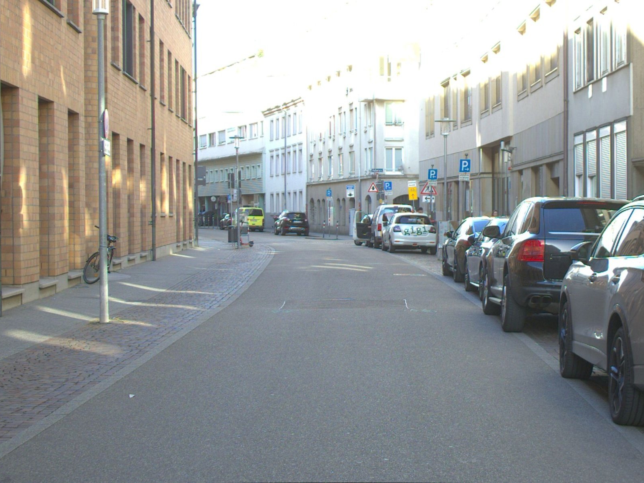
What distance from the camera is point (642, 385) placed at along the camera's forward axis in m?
9.41

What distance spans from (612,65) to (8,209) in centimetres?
1427

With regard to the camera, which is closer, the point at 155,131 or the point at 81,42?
the point at 81,42

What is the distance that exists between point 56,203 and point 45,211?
77.7 inches

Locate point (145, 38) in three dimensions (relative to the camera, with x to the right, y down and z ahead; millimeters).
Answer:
(-4965, -5696, 38883)

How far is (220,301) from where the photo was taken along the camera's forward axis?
2255cm

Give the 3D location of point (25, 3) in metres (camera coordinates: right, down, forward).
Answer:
(-4.63, -3.71, 21.62)

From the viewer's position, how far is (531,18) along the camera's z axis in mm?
43002

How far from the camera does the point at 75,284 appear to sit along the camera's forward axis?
25667mm

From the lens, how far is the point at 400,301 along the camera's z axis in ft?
71.7

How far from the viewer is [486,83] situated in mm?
54030

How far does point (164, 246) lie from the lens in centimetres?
4248

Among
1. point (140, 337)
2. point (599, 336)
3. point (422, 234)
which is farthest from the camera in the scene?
point (422, 234)

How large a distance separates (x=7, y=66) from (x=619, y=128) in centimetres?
1354

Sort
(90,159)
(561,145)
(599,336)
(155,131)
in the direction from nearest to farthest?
(599,336) → (90,159) → (561,145) → (155,131)

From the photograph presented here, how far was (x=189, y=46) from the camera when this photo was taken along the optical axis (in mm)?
52084

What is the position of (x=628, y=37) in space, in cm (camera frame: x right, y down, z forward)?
(609, -402, 2729)

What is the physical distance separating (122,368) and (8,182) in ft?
24.1

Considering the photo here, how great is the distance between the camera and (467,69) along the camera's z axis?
190ft

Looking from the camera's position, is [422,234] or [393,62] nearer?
[422,234]

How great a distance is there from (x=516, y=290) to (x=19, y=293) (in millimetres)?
7992

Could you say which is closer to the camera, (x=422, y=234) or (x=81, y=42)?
(x=81, y=42)

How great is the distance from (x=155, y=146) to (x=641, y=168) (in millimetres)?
19038
